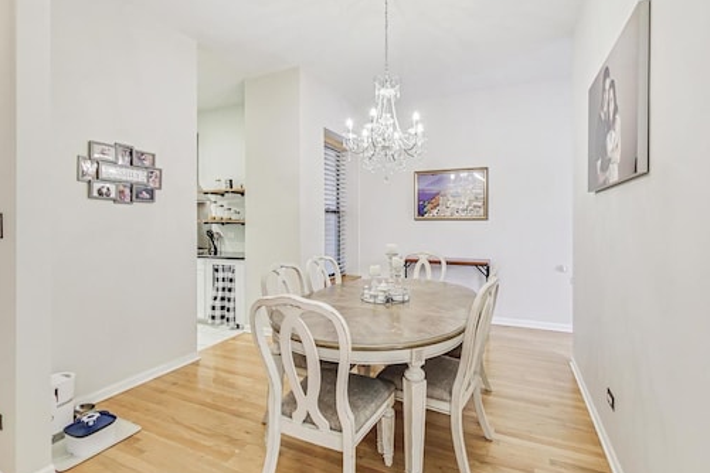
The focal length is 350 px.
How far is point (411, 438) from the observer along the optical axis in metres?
1.53

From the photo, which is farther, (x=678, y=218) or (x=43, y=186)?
(x=43, y=186)

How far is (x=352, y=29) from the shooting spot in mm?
3144

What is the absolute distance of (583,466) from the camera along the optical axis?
66.5 inches

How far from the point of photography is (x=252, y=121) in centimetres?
412

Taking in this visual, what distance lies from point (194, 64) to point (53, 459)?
3.12m

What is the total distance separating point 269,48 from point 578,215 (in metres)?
3.20

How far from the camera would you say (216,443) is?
6.57 feet

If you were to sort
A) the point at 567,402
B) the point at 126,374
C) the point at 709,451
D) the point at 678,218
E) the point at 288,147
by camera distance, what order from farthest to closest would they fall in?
the point at 288,147, the point at 126,374, the point at 567,402, the point at 678,218, the point at 709,451

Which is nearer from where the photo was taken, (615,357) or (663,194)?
(663,194)

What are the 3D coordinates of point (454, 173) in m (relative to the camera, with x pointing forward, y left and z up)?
(4.58, -1.33, 0.82)

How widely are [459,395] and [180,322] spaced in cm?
261

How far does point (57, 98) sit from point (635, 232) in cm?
340

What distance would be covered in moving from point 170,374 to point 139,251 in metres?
1.07

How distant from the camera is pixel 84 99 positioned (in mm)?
2533

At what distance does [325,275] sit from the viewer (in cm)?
317

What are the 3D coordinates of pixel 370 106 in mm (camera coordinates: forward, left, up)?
(5003, -240, 1823)

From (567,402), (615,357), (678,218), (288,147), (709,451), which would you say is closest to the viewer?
(709,451)

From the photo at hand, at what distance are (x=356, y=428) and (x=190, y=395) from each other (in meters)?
1.74

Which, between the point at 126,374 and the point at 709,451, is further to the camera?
the point at 126,374

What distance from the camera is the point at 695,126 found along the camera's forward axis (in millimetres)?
1005

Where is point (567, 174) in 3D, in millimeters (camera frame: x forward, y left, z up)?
(4017, -2519, 719)

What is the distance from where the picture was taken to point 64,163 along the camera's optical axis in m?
2.42
